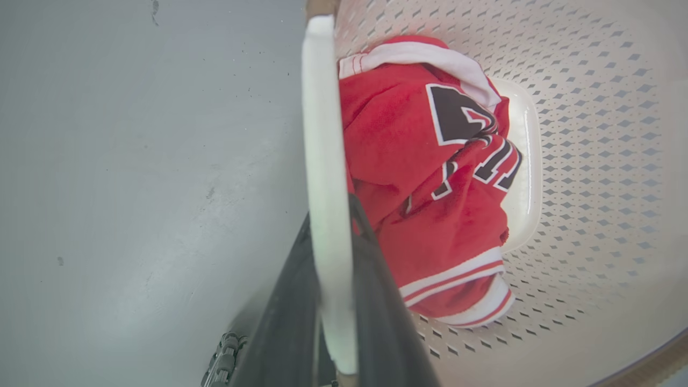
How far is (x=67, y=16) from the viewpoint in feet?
1.16
